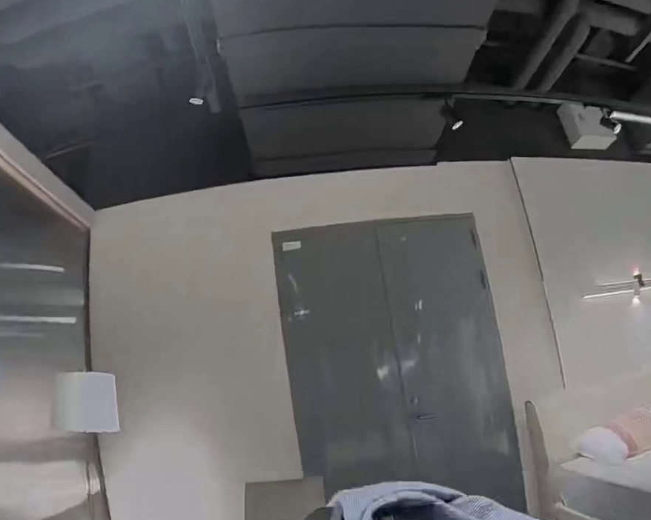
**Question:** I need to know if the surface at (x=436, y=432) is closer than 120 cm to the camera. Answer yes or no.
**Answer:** No

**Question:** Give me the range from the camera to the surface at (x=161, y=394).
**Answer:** It's about 253.5 cm away.

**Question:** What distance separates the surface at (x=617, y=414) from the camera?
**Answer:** The camera is 224.4 cm from the surface at (x=617, y=414).

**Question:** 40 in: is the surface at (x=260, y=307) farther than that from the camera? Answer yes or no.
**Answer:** Yes

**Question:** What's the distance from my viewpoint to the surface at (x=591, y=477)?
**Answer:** That's 177.7 cm.

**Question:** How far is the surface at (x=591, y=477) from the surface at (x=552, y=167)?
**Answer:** Roughly 243.9 cm in a straight line.

